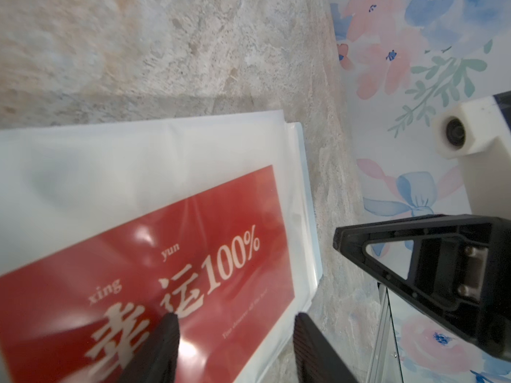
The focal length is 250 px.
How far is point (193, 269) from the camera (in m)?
0.11
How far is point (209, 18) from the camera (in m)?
0.15
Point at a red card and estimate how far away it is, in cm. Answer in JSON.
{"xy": [196, 260], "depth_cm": 11.0}
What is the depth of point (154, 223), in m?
0.09
